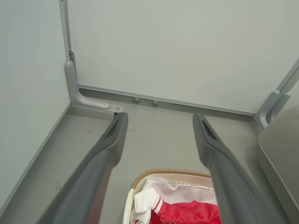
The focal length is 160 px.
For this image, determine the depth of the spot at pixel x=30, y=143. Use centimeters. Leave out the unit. 42.6
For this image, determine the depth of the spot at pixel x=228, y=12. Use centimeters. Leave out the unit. 54.6
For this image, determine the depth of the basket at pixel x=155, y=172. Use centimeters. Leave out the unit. 41.5
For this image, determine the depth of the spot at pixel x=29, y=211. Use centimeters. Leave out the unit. 42.6
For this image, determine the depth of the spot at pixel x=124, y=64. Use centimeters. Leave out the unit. 67.7
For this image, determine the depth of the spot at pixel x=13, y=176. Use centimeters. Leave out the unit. 38.0
